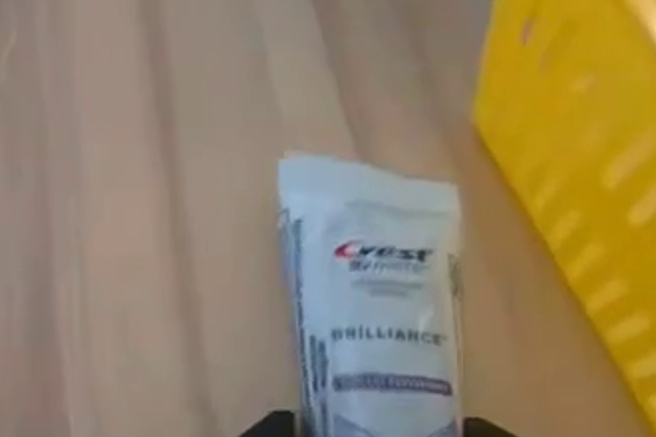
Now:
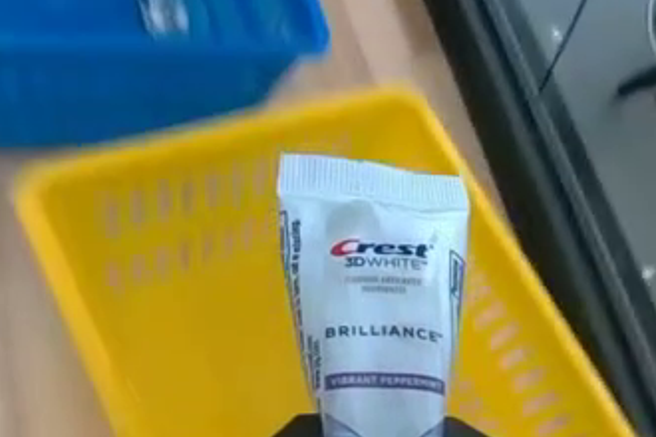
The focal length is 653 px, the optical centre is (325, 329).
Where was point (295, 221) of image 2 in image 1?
moved
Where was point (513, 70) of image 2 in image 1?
out of view
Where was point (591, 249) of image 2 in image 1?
out of view
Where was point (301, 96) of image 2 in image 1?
out of view
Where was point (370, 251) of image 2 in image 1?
moved
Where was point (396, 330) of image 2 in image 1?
moved
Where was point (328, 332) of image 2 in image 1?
moved
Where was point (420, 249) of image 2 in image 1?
moved
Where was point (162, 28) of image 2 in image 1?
out of view
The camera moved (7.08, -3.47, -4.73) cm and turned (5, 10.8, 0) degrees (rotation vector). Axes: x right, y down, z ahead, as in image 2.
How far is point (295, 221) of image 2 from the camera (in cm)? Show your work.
Match in image 1: it moved, so can't triangulate
Depth by eye ≈ 11.0 cm
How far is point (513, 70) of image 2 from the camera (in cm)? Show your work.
Match in image 1: out of view, so can't triangulate
Depth by eye ≈ 26.5 cm
